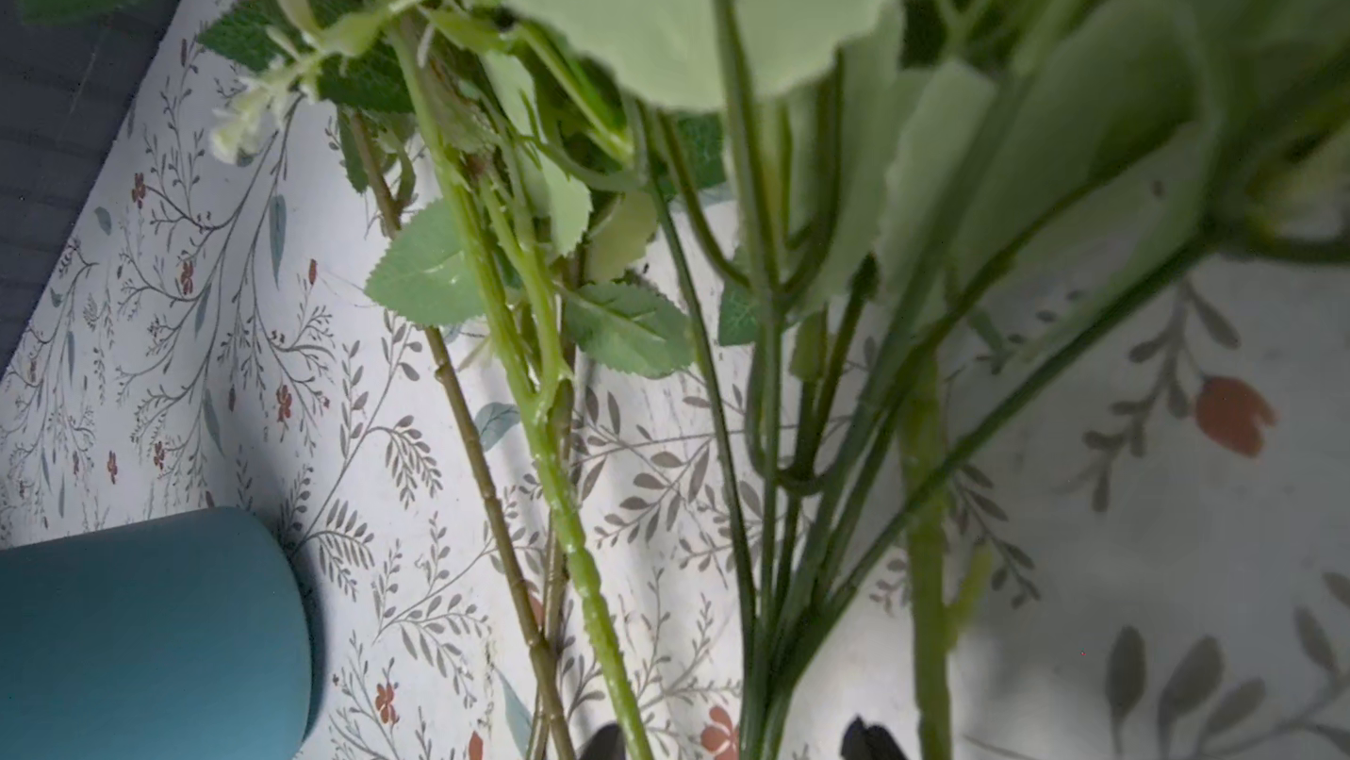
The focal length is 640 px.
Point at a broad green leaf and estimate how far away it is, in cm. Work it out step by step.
Location: (622, 322)
Endpoints: (627, 282), (630, 373)
Size in the image = sqrt((630 - 627)^2 + (373 - 282)^2) = 91 px
Actual size: about 1.9 cm
Depth = focal length * actual size / size in the image = 640 * 1.9 / 91 = 13.4 cm
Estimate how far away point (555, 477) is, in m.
0.134
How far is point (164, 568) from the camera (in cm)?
20.4
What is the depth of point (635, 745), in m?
0.130
